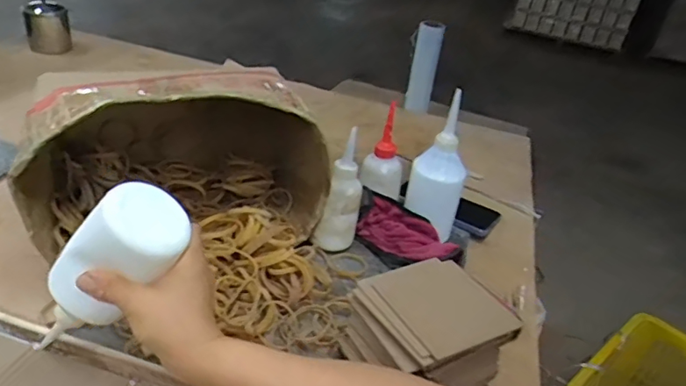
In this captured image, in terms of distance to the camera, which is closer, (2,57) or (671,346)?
(2,57)

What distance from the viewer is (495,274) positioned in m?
0.723

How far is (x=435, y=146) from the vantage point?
2.196 ft

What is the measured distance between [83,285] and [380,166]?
42.1 centimetres

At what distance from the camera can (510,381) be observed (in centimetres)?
55.0

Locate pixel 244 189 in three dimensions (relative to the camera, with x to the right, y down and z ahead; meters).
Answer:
(-0.134, -0.005, 0.706)

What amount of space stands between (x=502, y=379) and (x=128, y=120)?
57.9cm

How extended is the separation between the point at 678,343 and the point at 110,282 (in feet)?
4.222

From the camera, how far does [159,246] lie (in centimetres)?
40.7

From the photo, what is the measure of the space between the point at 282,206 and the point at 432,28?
148.2cm

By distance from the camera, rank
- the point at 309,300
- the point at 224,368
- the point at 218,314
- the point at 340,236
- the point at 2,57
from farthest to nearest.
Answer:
1. the point at 2,57
2. the point at 340,236
3. the point at 309,300
4. the point at 218,314
5. the point at 224,368

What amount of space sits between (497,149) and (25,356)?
3.067ft

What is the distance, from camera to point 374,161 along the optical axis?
718 mm

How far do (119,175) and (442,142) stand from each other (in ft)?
1.367

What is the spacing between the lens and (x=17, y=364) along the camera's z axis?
1.595ft

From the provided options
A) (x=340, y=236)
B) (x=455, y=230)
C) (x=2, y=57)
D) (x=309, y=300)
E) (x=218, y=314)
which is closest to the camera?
(x=218, y=314)

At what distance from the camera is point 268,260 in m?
0.582

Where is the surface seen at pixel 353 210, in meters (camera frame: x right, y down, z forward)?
(0.014, 0.023, 0.656)

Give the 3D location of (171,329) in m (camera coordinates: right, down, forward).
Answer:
(-0.127, 0.101, 0.385)

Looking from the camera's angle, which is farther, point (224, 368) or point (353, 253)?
point (353, 253)

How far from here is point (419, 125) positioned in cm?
114.1

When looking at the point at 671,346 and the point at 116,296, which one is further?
the point at 671,346

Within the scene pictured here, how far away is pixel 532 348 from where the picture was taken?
58.2cm
